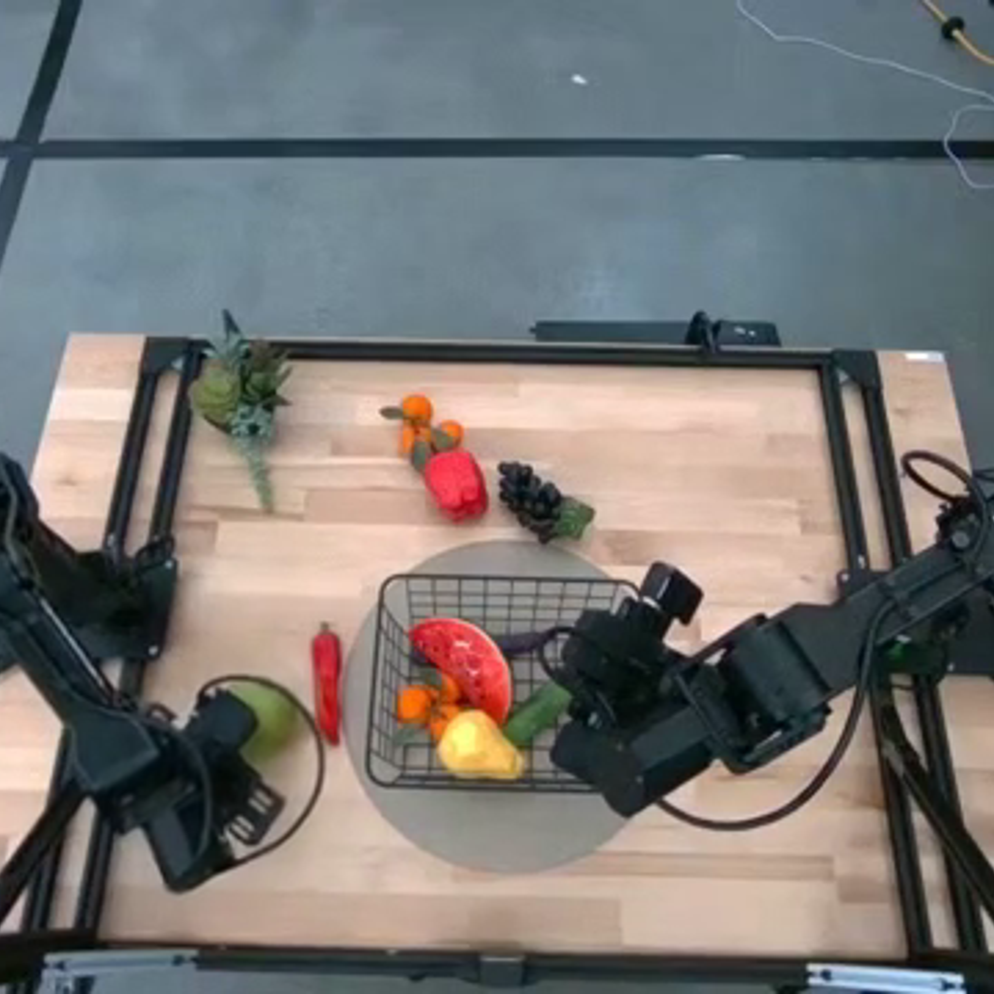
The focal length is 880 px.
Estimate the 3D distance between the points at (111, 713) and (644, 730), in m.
0.426
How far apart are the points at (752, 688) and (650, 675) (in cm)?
11.2
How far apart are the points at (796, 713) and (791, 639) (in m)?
0.047
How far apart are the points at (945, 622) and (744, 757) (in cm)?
43.6
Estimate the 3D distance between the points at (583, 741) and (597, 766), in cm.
7.8
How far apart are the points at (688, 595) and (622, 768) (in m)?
0.189
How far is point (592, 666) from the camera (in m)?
0.650
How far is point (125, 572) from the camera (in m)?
0.934
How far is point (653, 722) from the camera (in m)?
0.583
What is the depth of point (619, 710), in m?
0.699
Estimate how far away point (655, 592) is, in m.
0.707
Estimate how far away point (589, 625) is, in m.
0.655
